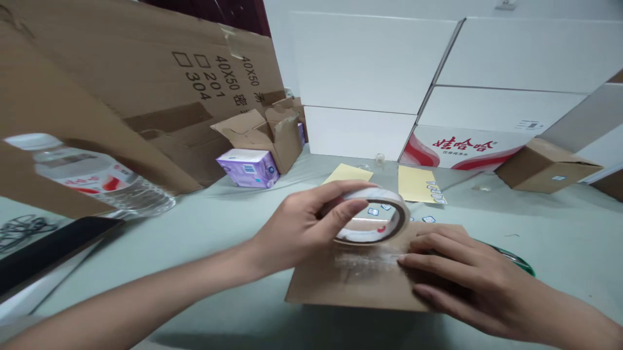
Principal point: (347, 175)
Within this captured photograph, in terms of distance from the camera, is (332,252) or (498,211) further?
(498,211)

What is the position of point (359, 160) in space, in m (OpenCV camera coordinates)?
(0.047, -0.075, 0.594)

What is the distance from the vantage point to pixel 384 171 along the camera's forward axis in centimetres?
52.4

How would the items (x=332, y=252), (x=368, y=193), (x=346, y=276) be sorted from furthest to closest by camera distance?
(x=332, y=252)
(x=346, y=276)
(x=368, y=193)

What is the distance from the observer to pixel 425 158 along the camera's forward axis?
56.1 cm

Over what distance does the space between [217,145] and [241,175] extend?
0.489 ft

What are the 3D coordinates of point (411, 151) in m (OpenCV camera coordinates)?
(0.226, -0.112, 0.546)

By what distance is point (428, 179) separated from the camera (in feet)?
1.662

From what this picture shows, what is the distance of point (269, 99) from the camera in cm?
61.0

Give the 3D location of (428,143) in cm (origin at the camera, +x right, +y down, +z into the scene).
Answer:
(26.9, -13.8, 50.9)

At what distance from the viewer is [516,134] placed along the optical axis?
1.454ft

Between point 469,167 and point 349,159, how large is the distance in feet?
1.476

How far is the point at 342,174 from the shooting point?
49.1 cm

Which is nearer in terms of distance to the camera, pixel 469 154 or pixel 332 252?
pixel 332 252

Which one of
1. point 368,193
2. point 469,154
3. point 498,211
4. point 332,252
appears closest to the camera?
point 368,193

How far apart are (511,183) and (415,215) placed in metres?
0.405

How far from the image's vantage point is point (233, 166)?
365 millimetres

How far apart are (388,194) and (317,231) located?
70 millimetres

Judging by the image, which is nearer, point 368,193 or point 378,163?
point 368,193

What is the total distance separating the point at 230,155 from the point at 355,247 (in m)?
0.391

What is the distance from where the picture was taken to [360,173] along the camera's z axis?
49.8 cm

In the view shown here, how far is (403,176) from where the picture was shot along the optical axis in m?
0.519

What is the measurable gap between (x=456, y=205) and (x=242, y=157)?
1.881ft
